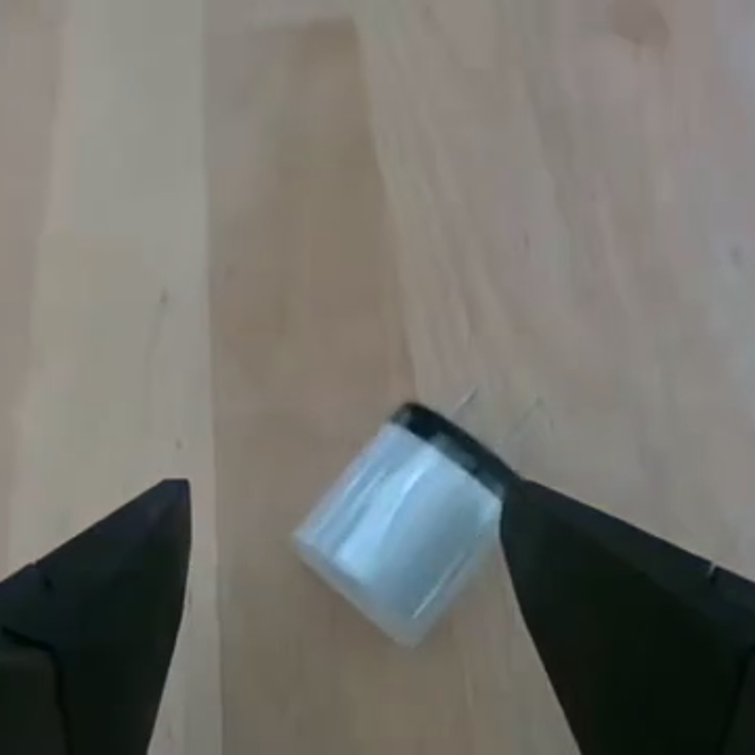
depth to the small white plug adapter located at (401, 531): 0.116 m
the small white plug adapter located at (401, 531) lateral displacement relative to the gripper: right: 0.010 m
fingers-to-small white plug adapter located at (401, 531) vertical offset, tool frame: down: 0.008 m
